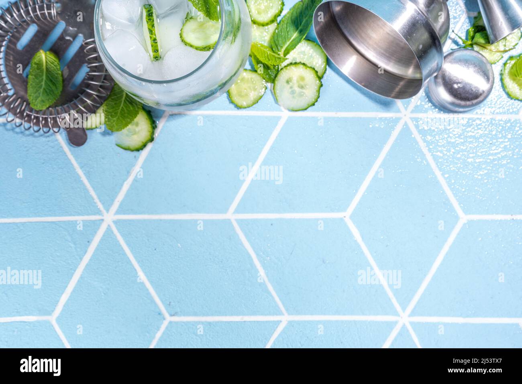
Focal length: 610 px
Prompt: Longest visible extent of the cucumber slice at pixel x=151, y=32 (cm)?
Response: 3.6 centimeters

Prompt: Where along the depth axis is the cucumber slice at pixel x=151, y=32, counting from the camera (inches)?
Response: 15.1 inches

